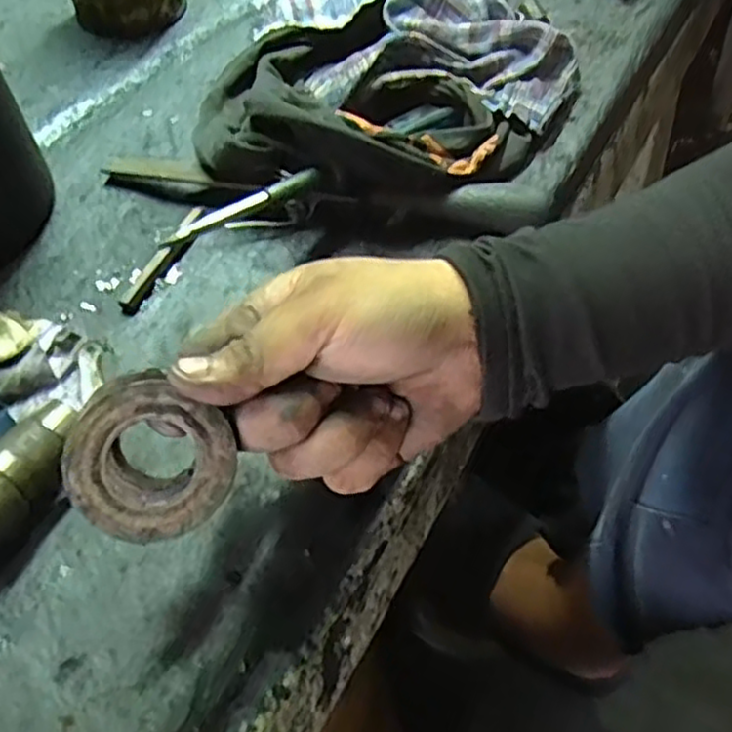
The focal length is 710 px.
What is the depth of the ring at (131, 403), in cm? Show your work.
Opposite edges: (61, 456), (238, 456)
True span ≈ 5.8 cm
Apparent span = 238 − 61 = 177 px
Depth = focal length × true span / apparent span = 710 × 5.8 / 177 = 23.3 cm
